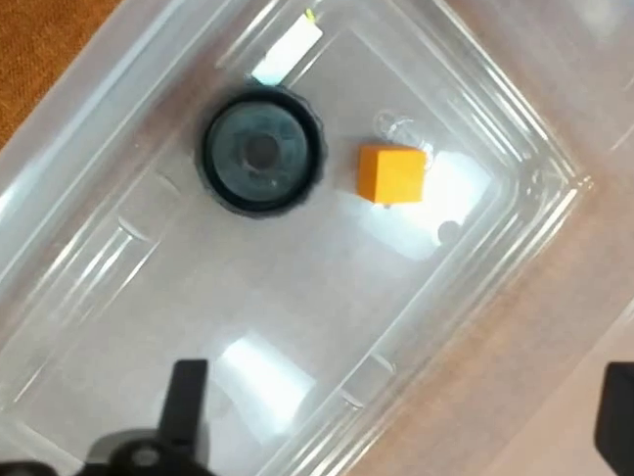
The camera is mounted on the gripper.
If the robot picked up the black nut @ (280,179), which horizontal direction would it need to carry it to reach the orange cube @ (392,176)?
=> right
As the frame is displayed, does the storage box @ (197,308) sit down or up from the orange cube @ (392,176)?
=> down
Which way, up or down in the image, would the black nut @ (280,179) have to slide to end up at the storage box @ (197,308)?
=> down
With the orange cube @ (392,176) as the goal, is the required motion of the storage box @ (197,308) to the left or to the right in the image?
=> right
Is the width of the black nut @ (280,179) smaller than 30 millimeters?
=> No
